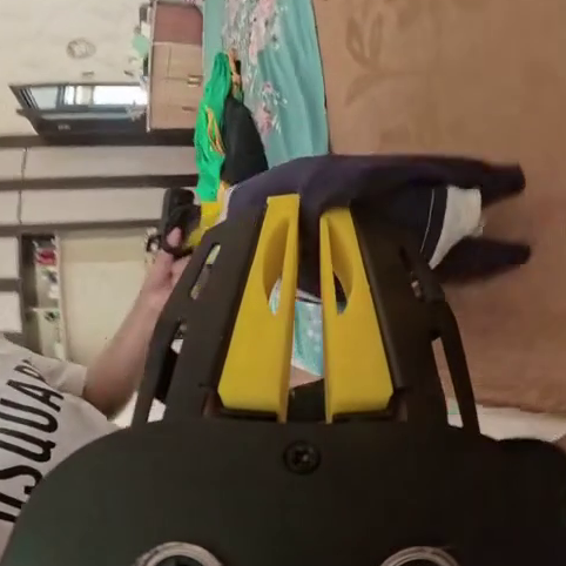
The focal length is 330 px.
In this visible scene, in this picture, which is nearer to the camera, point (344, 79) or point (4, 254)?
point (344, 79)

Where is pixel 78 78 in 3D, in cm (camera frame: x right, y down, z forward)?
(-183.8, -166.0, 215.8)

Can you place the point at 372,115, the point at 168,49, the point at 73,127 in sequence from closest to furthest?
the point at 372,115
the point at 168,49
the point at 73,127

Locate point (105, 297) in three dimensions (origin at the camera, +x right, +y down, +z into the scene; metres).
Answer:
(-2.067, 0.251, 3.588)

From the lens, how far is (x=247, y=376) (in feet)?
0.233

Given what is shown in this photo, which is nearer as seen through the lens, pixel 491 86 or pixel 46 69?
pixel 491 86

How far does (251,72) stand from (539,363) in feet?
3.230

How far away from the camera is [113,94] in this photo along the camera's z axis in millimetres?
2494

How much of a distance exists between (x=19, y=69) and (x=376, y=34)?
10.215 feet

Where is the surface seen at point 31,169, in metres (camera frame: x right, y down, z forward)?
(-2.907, -1.108, 2.971)

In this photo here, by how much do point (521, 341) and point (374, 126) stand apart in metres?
0.338

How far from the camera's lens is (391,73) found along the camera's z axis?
0.364 m

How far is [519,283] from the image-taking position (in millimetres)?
264

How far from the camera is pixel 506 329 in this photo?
0.282 m

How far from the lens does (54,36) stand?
1.607 meters

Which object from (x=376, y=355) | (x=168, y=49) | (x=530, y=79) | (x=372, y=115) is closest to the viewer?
(x=376, y=355)

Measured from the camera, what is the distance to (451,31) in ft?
0.863

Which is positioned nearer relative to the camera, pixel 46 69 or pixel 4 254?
pixel 46 69

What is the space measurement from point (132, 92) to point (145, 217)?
4.538 ft

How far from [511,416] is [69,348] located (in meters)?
4.262

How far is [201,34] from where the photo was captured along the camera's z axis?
5.251 feet

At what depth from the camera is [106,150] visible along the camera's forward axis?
10.522 feet

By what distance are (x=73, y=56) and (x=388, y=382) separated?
302.5 centimetres
